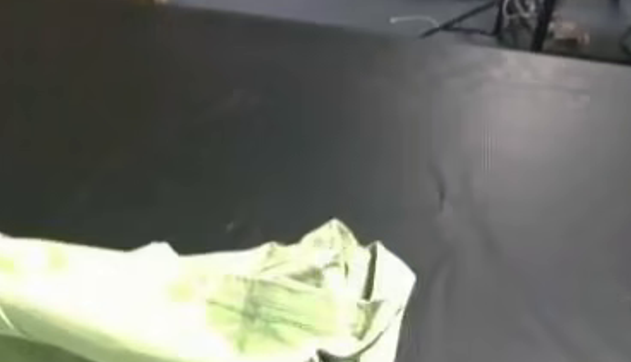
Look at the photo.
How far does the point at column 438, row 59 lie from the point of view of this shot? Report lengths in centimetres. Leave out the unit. 56.6
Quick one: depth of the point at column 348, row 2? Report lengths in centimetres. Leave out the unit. 298.2
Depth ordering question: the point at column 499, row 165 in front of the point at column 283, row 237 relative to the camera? No.
